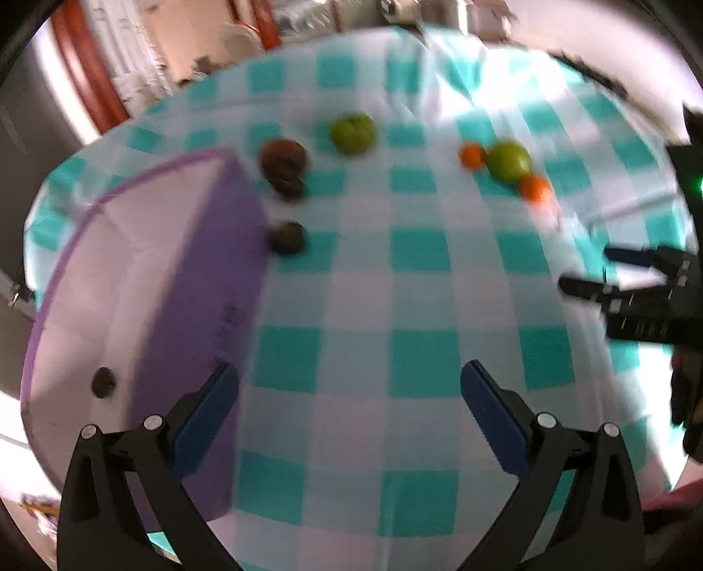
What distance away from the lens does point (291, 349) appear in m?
0.23

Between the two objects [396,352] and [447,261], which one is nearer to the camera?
[396,352]

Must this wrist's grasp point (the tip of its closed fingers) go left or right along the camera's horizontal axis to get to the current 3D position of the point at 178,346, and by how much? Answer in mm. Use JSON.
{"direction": "left", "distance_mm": 103}

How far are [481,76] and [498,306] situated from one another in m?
0.36

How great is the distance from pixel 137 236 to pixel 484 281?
1.437 feet

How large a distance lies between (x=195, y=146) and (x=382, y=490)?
1.727 ft

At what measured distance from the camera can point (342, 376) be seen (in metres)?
0.21

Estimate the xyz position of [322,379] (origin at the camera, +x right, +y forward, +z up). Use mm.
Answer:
(-22, 210, -73)

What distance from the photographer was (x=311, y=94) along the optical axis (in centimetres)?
33.7

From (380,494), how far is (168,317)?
0.19 meters

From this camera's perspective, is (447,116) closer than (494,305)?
No

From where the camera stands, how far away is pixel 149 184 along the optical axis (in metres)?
0.23

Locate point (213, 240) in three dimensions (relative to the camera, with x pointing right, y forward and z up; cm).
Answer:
(-9.9, 17.7, 3.5)

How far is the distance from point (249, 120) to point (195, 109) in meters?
0.11

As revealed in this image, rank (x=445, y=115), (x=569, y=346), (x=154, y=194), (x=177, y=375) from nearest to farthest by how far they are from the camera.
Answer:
(x=177, y=375), (x=569, y=346), (x=154, y=194), (x=445, y=115)

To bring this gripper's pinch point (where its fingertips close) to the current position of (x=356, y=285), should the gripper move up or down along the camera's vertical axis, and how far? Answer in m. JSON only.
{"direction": "up", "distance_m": 0.038}

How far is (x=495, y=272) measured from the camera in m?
0.24

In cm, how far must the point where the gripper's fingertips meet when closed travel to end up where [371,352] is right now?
9.0

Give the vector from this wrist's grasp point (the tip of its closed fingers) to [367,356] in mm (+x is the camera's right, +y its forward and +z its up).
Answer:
(14, 85, -21)

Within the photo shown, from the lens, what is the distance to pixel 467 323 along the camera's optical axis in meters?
0.22

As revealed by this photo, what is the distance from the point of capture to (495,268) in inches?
9.60

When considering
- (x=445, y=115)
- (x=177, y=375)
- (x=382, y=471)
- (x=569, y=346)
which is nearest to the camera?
(x=177, y=375)

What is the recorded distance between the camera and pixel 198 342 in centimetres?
15.7

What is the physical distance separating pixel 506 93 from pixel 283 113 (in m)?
0.37

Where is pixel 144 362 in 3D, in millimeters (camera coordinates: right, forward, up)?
(-107, 108, -39)

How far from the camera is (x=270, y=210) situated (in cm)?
32.7
